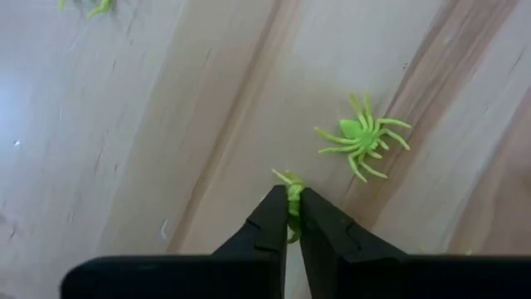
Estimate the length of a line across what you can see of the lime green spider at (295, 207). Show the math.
Actual size ≈ 2.6 cm
Edges: (287, 170), (301, 235)
Apparent size = √((301 - 287)² + (235 - 170)²) = 66 px
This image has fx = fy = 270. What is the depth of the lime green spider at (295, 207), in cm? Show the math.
Distance = focal length · actual size / apparent size = 270 · 2.6 / 66 = 10.6 cm
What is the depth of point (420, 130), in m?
0.102
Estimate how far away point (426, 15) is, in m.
0.096
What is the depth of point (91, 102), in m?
0.106
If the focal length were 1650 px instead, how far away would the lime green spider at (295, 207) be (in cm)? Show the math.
Distance = focal length · actual size / apparent size = 1650 · 2.6 / 66 = 65.0 cm
